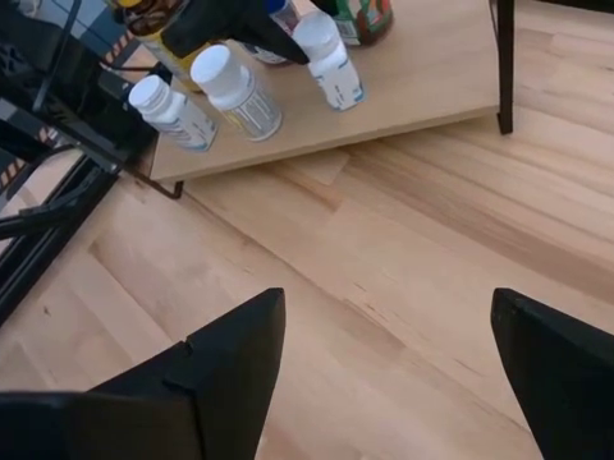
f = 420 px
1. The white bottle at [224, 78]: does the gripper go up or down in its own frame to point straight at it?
Up
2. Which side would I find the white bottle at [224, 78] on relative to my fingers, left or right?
Left
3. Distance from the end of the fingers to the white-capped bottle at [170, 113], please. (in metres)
0.401 metres
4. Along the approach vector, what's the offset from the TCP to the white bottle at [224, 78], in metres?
0.306 metres
